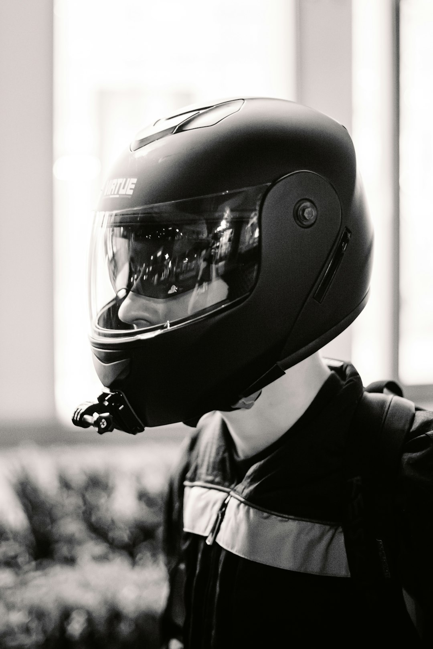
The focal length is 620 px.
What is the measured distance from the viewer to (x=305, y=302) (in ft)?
2.33

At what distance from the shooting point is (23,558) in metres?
1.67

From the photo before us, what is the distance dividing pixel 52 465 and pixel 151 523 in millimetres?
397

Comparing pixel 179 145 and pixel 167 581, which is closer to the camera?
pixel 179 145

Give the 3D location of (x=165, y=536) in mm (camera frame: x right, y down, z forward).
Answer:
(-74, 305, 901)

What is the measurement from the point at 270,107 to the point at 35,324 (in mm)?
1860

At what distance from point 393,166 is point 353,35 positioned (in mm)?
569

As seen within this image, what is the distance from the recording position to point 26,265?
238 cm

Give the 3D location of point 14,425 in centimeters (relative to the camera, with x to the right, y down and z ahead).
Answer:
(-76, 38, 237)

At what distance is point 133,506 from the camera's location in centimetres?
183

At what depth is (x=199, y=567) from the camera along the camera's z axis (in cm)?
77

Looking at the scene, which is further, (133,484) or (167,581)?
(133,484)

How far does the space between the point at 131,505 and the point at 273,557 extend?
1233 mm

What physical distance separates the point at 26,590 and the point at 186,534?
3.04ft

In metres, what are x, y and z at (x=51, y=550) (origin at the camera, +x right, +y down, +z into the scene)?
(-0.45, 0.62, 1.71)

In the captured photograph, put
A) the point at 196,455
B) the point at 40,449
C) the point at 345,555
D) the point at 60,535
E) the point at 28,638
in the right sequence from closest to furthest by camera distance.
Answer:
the point at 345,555
the point at 196,455
the point at 28,638
the point at 60,535
the point at 40,449

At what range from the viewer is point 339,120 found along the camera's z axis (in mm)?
2568

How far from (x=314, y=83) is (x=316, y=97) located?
56 mm

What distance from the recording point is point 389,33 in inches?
105

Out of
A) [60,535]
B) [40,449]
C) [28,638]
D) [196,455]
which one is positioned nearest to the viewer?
[196,455]

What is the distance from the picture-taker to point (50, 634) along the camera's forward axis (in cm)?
145

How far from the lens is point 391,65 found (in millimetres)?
2682
